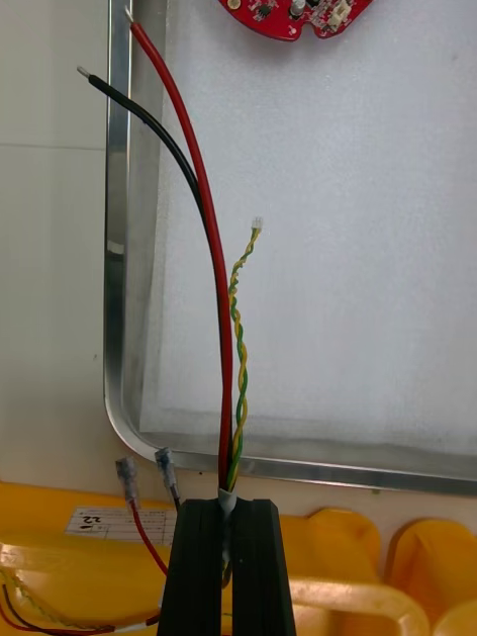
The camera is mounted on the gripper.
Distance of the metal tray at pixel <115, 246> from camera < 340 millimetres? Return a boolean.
True
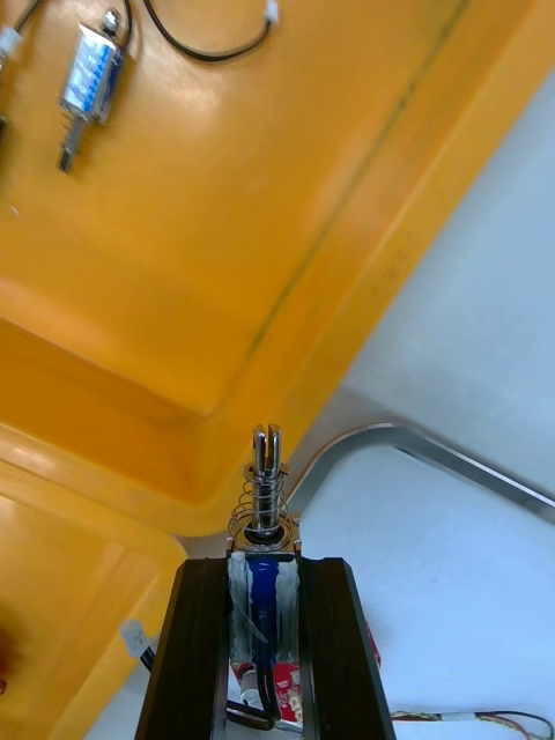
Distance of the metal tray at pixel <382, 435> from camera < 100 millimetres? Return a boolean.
False
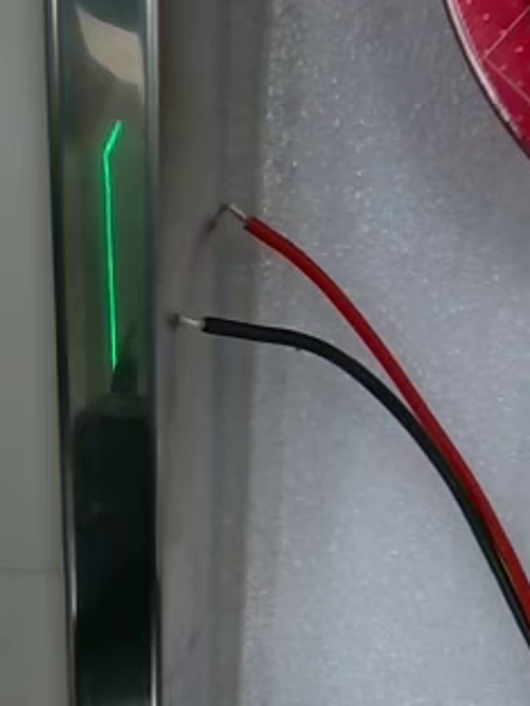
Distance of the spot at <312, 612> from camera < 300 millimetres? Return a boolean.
True
